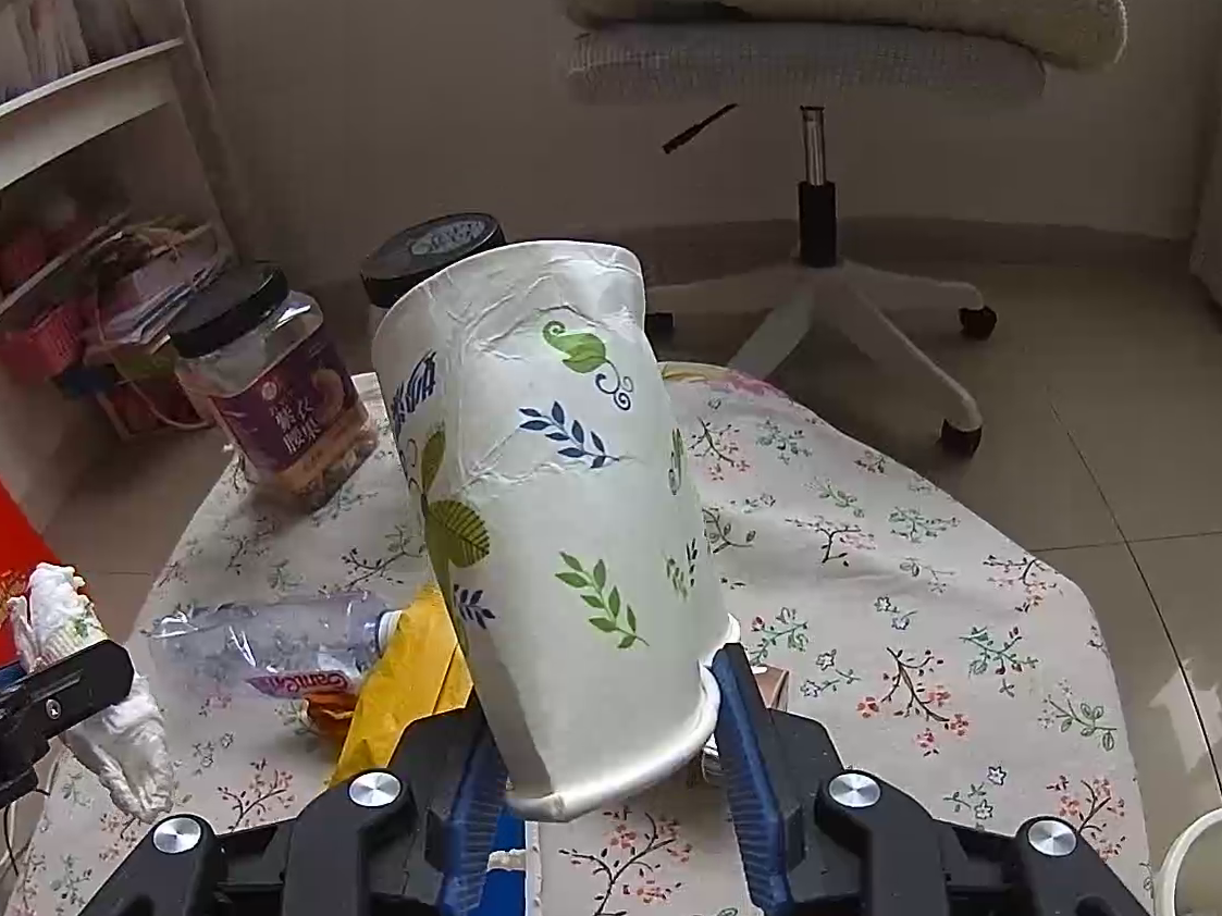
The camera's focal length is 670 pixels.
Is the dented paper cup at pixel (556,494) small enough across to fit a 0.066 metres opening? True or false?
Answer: True.
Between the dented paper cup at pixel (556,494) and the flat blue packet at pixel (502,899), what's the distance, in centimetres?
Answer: 21.2
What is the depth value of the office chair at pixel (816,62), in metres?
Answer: 0.463
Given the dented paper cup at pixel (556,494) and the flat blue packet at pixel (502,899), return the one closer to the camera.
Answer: dented paper cup
